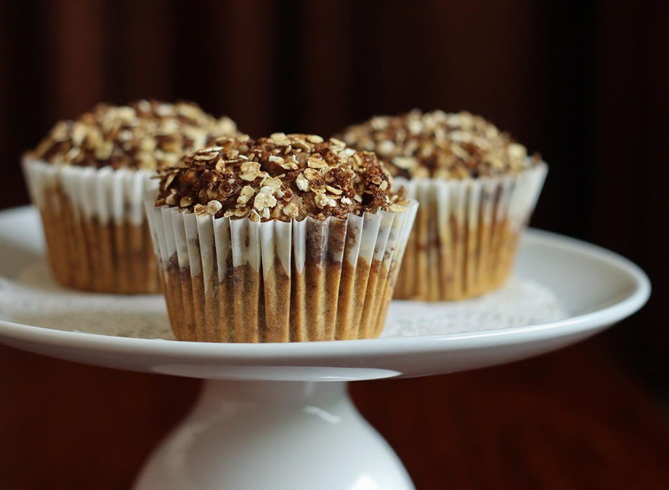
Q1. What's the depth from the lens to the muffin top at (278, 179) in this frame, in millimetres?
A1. 314 mm

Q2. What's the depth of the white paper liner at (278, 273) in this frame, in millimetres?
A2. 314 mm

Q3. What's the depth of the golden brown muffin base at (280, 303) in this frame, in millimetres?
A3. 317 mm

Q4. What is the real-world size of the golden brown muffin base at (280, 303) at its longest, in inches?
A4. 2.3 in

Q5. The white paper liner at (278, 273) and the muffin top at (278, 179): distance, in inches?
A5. 0.9 in

